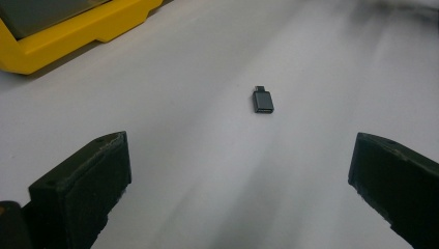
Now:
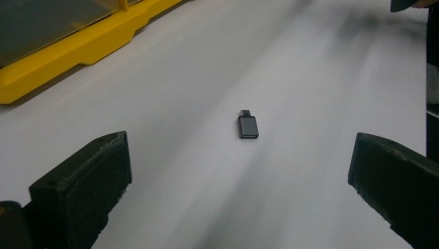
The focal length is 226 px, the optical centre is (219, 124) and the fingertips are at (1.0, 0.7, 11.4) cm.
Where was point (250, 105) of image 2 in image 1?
[264, 82]
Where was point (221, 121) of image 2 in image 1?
[235, 97]
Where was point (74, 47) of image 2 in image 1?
[91, 22]
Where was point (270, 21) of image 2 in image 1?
[282, 6]
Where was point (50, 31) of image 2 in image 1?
[68, 5]
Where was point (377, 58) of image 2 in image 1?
[389, 42]
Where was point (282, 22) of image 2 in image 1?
[293, 7]
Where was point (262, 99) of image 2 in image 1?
[276, 77]
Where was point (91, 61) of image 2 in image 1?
[107, 39]
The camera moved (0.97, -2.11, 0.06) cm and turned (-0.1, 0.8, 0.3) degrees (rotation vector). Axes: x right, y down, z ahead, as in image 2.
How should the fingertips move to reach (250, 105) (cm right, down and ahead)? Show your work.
Match in image 1: (264, 82)
Lens distortion: small
Corrected for the turn = (264, 82) rotated by (0.1, -0.8, -0.3) degrees = (261, 81)
Disparity in y = 81 − 105 = -24 px
Pixels from centre = 81 − 124 = -43 px
Depth = (focal length × move down − pixels from centre × move ahead) ÷ disparity = (226 × (-2.11) − (-43) × 0.06) ÷ (-24) = (-476.86 − (-2.58)) ÷ (-24) = -474.28 ÷ (-24) = 19.8 cm
Right of the camera = (x − centre x) × depth ÷ focal length = (250 − 219) × 19.8 ÷ 226 = 2.7 cm
Down from the camera = (y − centre y) × depth ÷ focal length = (105 − 124) × 19.8 ÷ 226 = -1.7 cm
From the fingertips = (right, down, depth) − fingertips = (2.7, -1.7, 19.8) − (1.0, 0.7, 11.4) = (1.7, -2.4, 8.4) cm
Between the fingers? no
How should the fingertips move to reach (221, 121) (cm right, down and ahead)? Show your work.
Match in image 1: (235, 97)
Lens distortion: small
Corrected for the turn = (235, 97) rotated by (0.1, -0.8, -0.3) degrees = (232, 97)
Disparity in y = 97 − 121 = -24 px
Pixels from centre = 97 − 124 = -27 px
Depth = (focal length × move down − pixels from centre × move ahead) ÷ disparity = (226 × (-2.11) − (-27) × 0.06) ÷ (-24) = (-476.86 − (-1.62)) ÷ (-24) = -475.24 ÷ (-24) = 19.8 cm
Right of the camera = (x − centre x) × depth ÷ focal length = (221 − 219) × 19.8 ÷ 226 = 0.2 cm
Down from the camera = (y − centre y) × depth ÷ focal length = (121 − 124) × 19.8 ÷ 226 = -0.3 cm
From the fingertips = (right, down, depth) − fingertips = (0.2, -0.3, 19.8) − (1.0, 0.7, 11.4) = (-0.8, -1.0, 8.4) cm
Between the fingers? no
